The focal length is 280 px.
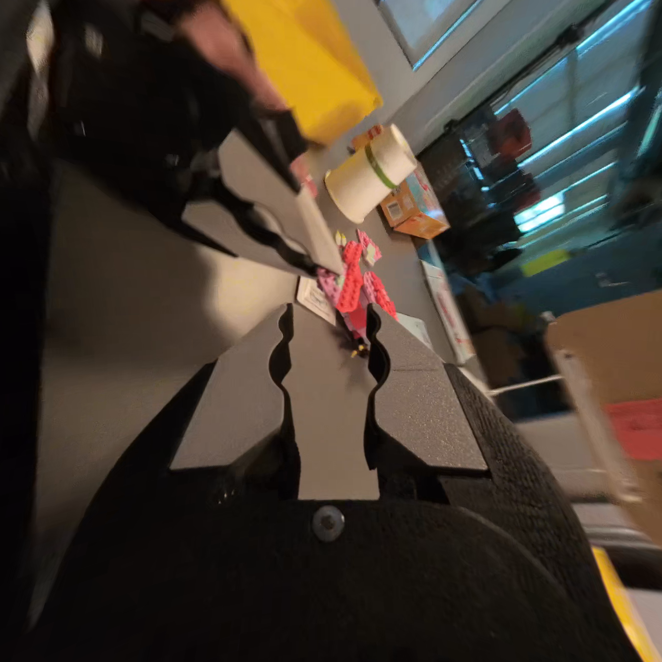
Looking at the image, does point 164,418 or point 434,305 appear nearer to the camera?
point 164,418

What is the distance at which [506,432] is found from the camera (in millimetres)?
71

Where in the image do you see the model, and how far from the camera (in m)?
[358,286], 0.282 m

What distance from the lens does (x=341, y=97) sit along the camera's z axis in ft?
1.175

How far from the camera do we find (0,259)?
0.125 m

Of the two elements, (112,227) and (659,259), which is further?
(659,259)

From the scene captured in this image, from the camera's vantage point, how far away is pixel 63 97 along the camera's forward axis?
122 mm

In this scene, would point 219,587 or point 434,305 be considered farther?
point 434,305

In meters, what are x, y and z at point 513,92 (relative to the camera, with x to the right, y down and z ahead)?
(2.223, -2.898, 3.376)

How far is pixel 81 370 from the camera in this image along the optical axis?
0.132 meters

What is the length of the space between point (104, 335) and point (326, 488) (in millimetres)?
178

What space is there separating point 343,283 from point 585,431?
1.437 ft

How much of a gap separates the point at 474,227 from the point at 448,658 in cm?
465.6

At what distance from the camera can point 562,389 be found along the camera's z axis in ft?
12.444

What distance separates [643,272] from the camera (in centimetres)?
403.0

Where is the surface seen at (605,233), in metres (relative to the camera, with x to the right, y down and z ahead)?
(4.557, -1.618, 4.615)

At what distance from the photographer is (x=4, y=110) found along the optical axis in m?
0.076

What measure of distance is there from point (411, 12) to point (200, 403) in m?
3.741

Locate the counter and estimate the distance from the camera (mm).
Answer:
(143, 358), 153 mm
